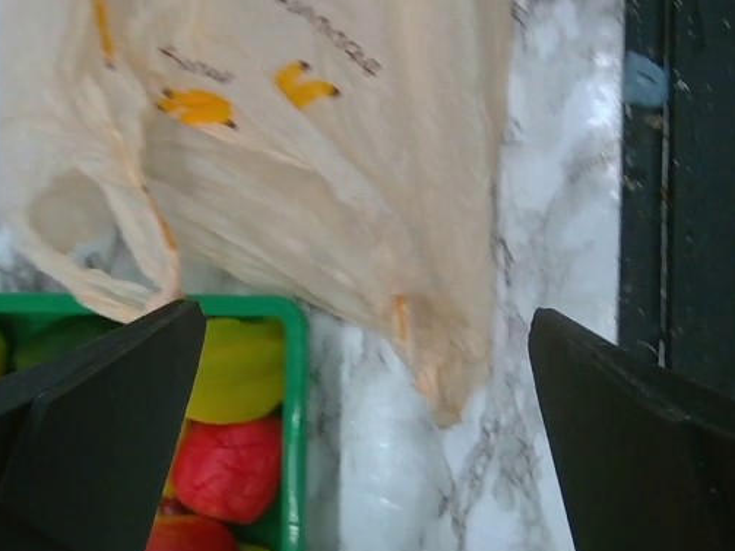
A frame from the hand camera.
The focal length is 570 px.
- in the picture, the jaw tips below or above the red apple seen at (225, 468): Above.
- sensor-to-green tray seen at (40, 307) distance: 13.2 in.
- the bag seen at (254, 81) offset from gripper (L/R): Left: 2.6 in.
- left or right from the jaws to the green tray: Left.
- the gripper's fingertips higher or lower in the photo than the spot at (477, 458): Higher.
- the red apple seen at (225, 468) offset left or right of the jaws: Left: 3.2 in.
